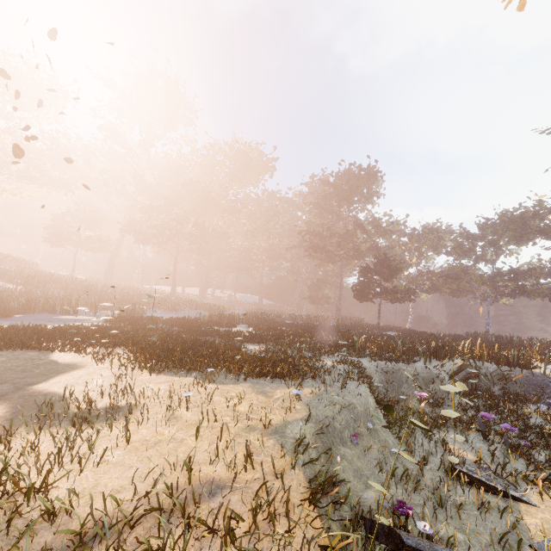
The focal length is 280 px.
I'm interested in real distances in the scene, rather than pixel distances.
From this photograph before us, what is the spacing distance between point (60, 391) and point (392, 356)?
1289 cm

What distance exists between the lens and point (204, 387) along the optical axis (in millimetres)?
6715

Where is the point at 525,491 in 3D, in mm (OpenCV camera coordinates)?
(4727, 4076, 5207)

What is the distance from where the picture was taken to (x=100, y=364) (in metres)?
8.34

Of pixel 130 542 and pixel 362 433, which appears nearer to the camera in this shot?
pixel 130 542

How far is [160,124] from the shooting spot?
5019 centimetres

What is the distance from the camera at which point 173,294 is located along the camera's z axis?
4612 cm

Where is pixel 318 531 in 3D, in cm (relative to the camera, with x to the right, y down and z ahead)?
(51, 304, 327)

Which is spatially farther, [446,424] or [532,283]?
[532,283]

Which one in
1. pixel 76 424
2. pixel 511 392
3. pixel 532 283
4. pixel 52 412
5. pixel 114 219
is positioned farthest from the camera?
pixel 114 219

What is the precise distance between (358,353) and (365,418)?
21.9 ft

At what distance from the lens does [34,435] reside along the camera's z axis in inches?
181

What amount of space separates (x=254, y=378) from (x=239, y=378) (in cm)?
55

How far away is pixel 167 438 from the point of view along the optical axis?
15.1ft

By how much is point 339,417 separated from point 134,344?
8549 mm

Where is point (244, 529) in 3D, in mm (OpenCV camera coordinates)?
(-353, 2847, 3094)

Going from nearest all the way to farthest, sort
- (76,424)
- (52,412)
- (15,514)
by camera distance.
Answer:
1. (15,514)
2. (76,424)
3. (52,412)

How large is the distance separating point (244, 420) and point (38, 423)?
384cm

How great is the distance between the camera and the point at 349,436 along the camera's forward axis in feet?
19.7

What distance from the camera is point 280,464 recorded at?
407cm

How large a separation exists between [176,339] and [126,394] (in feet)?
20.7

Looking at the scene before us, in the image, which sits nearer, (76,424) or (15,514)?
(15,514)

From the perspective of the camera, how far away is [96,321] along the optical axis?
18078 mm
